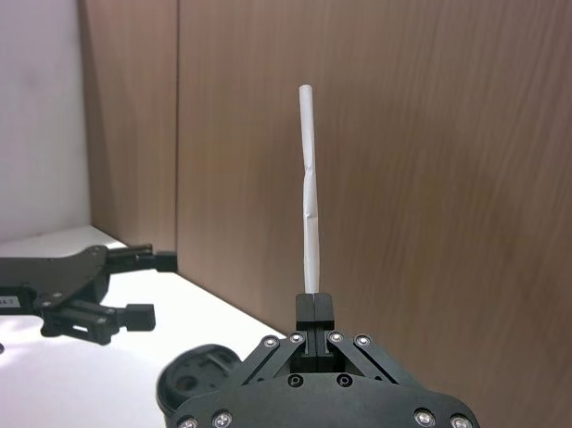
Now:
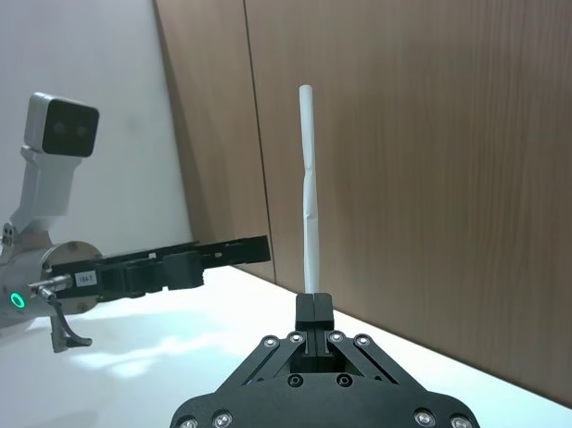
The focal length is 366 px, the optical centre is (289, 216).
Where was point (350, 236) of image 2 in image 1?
[255, 234]
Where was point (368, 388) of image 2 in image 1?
on the gripper
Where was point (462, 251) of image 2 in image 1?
[351, 263]
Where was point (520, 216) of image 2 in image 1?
[401, 241]
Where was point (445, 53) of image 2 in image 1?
[361, 84]
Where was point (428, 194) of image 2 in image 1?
[330, 208]
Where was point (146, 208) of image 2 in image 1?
[40, 172]
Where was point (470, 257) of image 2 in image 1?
[357, 269]
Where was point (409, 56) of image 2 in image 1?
[330, 78]
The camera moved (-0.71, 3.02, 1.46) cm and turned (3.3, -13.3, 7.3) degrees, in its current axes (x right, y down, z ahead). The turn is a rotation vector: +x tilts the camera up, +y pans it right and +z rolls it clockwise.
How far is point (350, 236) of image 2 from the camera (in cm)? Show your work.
Match in image 1: (255, 234)
Lens distortion: small
Corrected for the turn = (255, 234) rotated by (-3.3, 13.3, -7.3) degrees = (344, 254)
Disparity in y = 254 − 236 = 18 px
Pixels from centre = 254 − 216 = 38 px
Depth = (focal length × move down − pixels from centre × move ahead) ÷ disparity = (366 × 3.02 − 38 × 1.46) ÷ 18 = (1105.32 − 55.48) ÷ 18 = 1049.84 ÷ 18 = 58.3 cm
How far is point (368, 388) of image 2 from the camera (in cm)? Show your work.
Match in image 1: it moves with the camera, so can't triangulate
Depth by eye ≈ 9.4 cm
